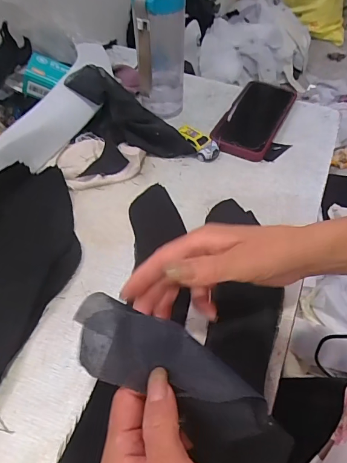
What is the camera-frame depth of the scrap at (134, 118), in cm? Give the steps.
Opposite edges: (80, 174), (196, 154)
Real size across the view ≈ 15.6 cm
Apparent size = √((196 - 80)² + (174 - 154)²) = 118 px
Focal length ≈ 380 px
Depth = focal length · real size / apparent size = 380 · 15.6 / 118 = 50.2 cm
